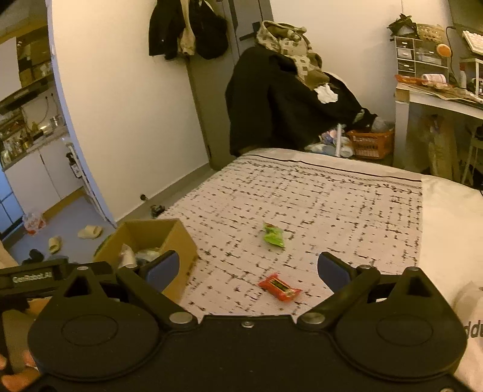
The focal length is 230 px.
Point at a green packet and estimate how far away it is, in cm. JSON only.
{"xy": [274, 236], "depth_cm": 41.3}
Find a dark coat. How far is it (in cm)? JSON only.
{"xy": [272, 109], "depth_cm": 70.6}
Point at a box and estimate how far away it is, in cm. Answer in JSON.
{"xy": [181, 241], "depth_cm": 38.1}
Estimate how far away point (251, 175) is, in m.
0.658
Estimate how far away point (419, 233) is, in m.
0.339
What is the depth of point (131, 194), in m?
1.422
